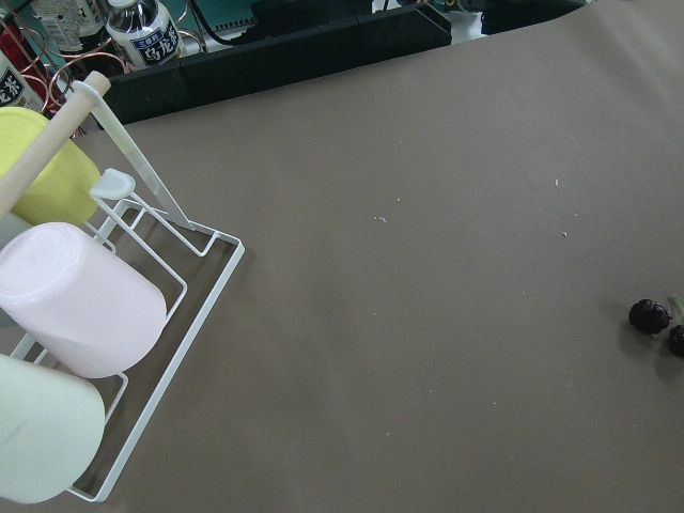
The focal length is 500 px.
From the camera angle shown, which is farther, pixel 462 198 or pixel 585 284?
pixel 462 198

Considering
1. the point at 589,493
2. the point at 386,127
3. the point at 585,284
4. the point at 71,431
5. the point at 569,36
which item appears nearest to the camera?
the point at 71,431

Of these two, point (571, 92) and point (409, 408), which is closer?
point (409, 408)

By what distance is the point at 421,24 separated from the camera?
522mm

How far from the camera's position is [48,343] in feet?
0.934

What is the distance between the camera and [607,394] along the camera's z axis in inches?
14.62

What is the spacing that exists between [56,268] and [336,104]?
0.337 m

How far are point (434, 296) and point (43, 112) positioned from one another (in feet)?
1.511

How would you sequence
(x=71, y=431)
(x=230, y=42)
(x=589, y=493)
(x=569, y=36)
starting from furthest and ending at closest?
(x=230, y=42) → (x=569, y=36) → (x=589, y=493) → (x=71, y=431)

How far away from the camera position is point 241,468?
14.32 inches

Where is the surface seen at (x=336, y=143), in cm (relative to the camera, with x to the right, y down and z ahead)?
(-0.6, -11.5, 49.5)

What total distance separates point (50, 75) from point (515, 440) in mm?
652

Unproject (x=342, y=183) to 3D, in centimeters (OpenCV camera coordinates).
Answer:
(0.0, -7.2, 47.2)

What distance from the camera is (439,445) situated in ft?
1.190

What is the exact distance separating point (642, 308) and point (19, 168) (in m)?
0.437

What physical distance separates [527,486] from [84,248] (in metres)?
0.326

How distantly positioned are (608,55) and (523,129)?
0.142 m

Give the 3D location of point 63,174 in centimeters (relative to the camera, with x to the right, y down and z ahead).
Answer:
(-19.1, -5.8, 34.0)

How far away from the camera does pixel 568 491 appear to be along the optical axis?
344mm

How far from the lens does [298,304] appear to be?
41.9 centimetres

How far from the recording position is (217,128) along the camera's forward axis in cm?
51.4

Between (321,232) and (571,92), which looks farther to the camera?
(571,92)

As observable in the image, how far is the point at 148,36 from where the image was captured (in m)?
0.482
